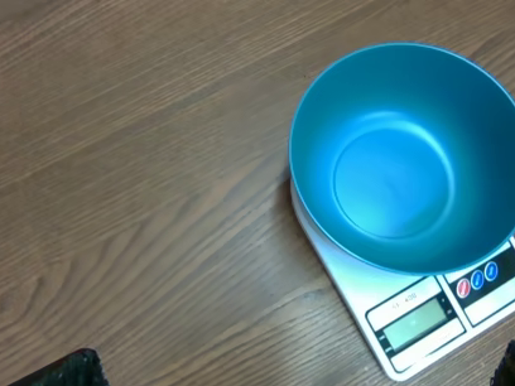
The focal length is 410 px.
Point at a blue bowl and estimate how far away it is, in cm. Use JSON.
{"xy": [414, 162], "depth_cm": 33.9}
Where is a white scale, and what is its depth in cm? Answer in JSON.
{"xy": [420, 314], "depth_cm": 32.9}
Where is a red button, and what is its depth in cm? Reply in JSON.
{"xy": [462, 288], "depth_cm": 33.7}
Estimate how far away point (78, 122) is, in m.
0.376
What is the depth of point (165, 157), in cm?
37.1
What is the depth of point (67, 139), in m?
0.371
